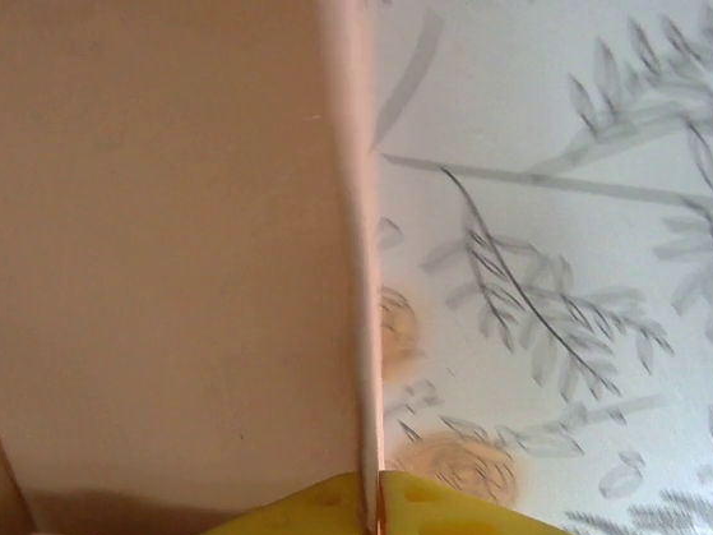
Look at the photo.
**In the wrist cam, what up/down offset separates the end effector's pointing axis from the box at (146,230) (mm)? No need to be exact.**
Up: 44 mm.

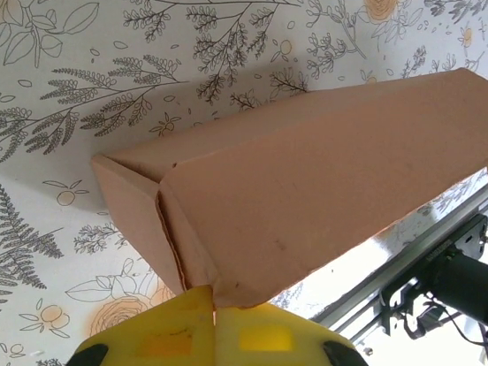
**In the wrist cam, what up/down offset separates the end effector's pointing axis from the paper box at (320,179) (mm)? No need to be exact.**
Up: 21 mm.

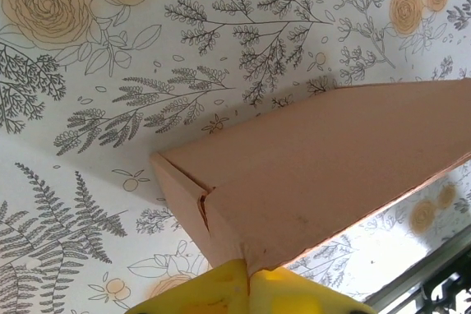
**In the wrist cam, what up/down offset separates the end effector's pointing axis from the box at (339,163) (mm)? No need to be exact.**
Up: 17 mm.

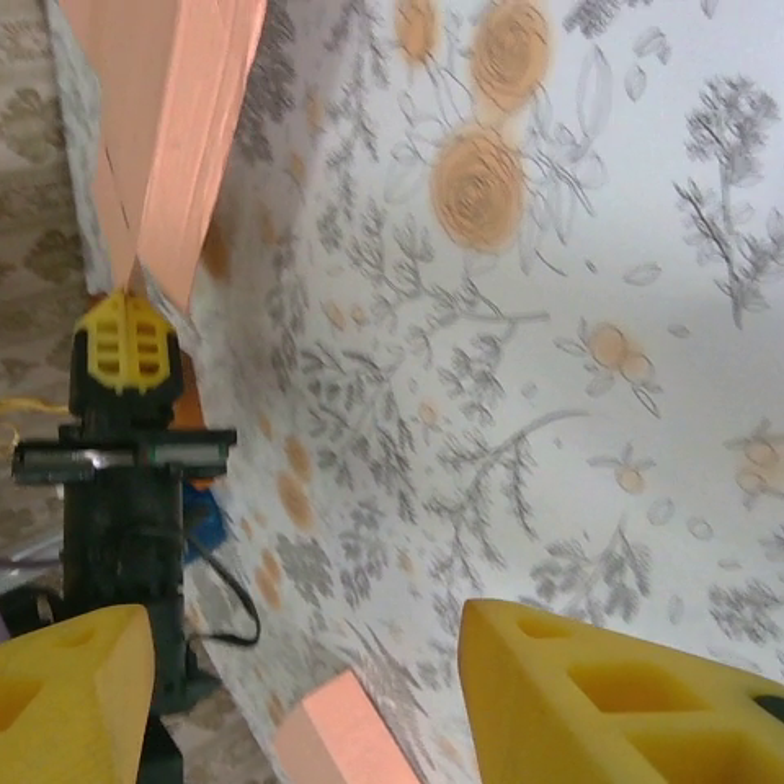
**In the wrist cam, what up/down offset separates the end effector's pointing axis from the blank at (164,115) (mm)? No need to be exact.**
Up: 65 mm.

